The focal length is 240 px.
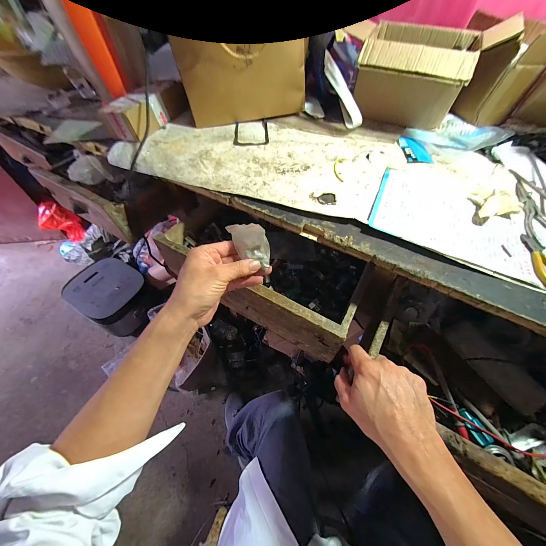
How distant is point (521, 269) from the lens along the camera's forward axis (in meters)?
0.334

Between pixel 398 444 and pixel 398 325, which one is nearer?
pixel 398 444

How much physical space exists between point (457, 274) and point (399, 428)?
21.9 centimetres

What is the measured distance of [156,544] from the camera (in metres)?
0.703

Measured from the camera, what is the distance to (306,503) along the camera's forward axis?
425mm

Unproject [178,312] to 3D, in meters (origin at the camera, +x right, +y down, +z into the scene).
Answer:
(-0.110, 0.046, 0.274)

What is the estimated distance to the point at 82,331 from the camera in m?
1.089

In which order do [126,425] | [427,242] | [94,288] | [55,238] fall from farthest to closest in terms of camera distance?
[55,238] → [94,288] → [427,242] → [126,425]

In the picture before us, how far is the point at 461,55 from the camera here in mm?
426

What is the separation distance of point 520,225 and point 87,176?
2.800 feet

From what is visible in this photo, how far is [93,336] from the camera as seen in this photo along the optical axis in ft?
3.584

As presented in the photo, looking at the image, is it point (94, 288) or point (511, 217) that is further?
point (94, 288)

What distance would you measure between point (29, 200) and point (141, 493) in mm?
1469

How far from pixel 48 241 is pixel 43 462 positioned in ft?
5.550

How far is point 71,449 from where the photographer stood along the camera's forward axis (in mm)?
231

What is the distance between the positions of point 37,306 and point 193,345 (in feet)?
2.869

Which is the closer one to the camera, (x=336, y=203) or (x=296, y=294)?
(x=336, y=203)

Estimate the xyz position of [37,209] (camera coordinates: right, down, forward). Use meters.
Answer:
(-1.247, -0.337, 1.247)

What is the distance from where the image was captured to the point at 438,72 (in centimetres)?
43.4

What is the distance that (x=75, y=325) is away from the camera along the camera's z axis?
1.092 metres

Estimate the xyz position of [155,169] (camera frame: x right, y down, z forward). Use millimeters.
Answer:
(-235, -208, 470)

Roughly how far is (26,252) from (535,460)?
6.876ft

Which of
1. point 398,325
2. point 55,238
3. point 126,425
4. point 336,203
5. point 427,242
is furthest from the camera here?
point 55,238
